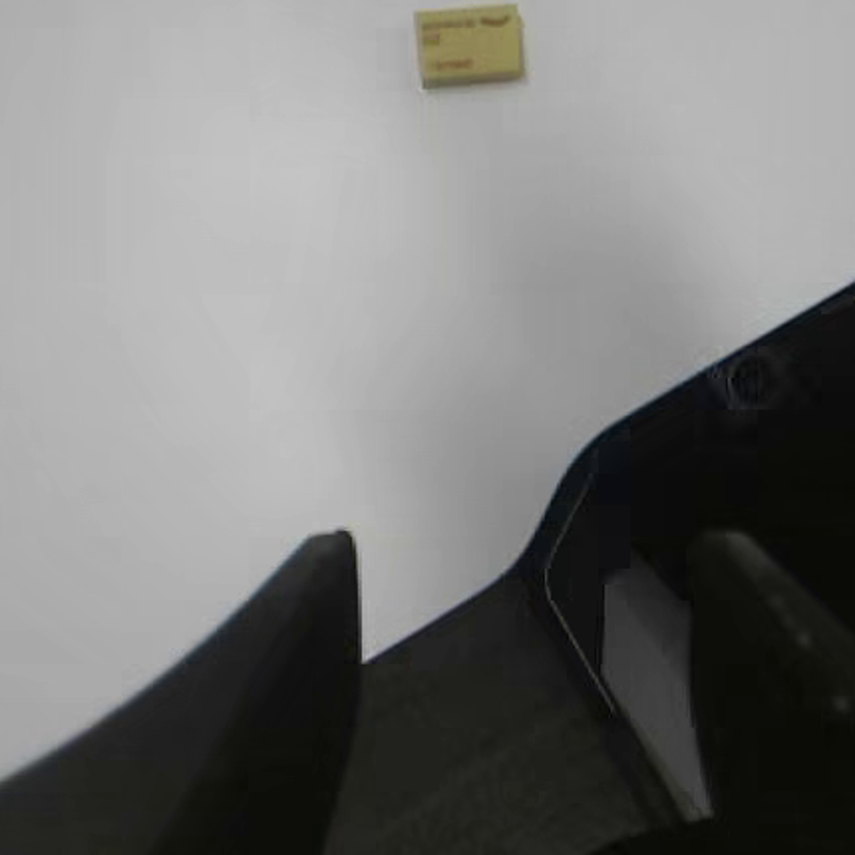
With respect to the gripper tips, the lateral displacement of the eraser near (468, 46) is 1.4 centimetres to the left.
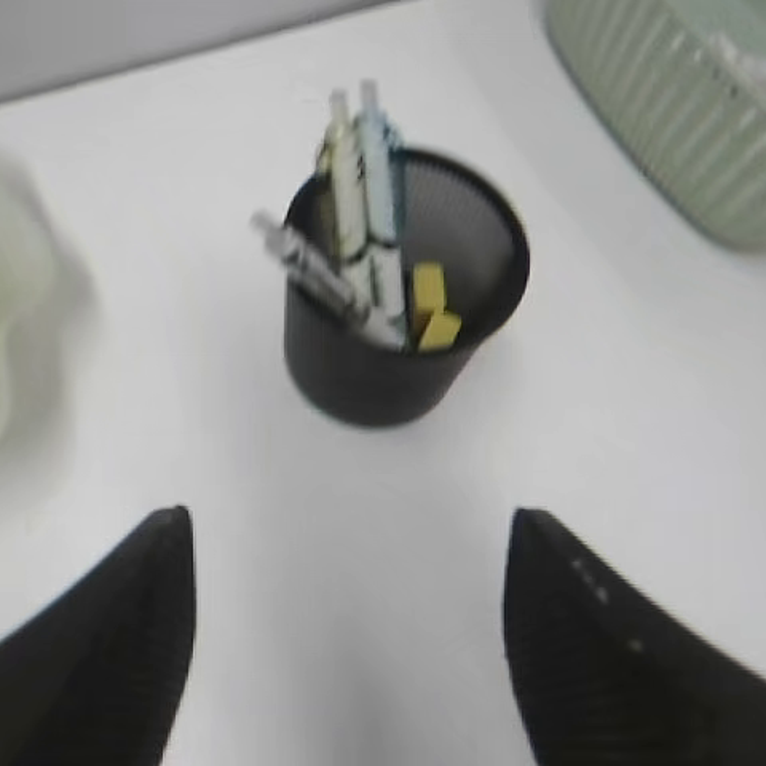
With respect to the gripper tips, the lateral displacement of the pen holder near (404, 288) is 2.7 centimetres to the right.
